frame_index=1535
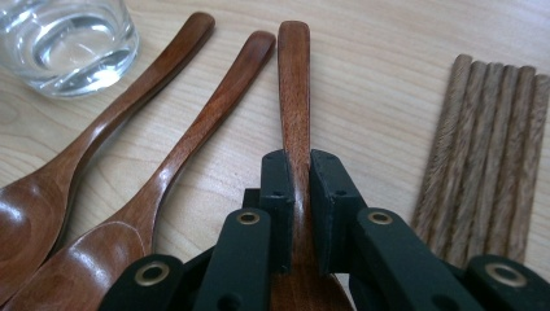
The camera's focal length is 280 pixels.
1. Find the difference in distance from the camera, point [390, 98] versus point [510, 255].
Approximately 40 millimeters.
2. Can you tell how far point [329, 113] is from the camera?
Approximately 139 millimeters.
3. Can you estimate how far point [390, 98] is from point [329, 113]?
Approximately 32 millimeters.
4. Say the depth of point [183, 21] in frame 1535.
Approximately 173 millimeters.
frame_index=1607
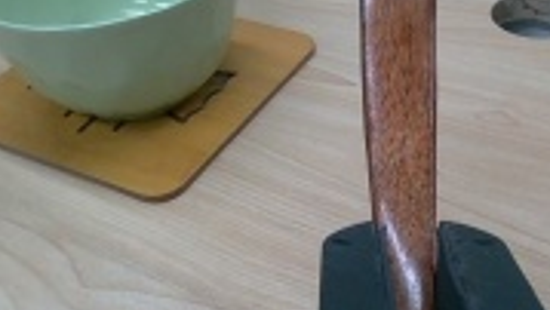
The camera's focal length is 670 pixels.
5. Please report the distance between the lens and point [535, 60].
Approximately 343 millimeters.
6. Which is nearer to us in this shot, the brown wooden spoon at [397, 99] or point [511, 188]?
The brown wooden spoon at [397, 99].
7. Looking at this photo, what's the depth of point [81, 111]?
Approximately 323 millimeters.
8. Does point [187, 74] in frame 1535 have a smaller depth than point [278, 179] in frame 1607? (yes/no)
Yes.
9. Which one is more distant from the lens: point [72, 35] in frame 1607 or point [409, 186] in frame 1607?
Point [72, 35] in frame 1607.
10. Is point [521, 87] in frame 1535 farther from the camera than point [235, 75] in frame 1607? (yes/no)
No.
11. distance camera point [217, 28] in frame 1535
Approximately 169 millimeters.
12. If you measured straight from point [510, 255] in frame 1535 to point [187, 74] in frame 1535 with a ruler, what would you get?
Approximately 164 millimeters.
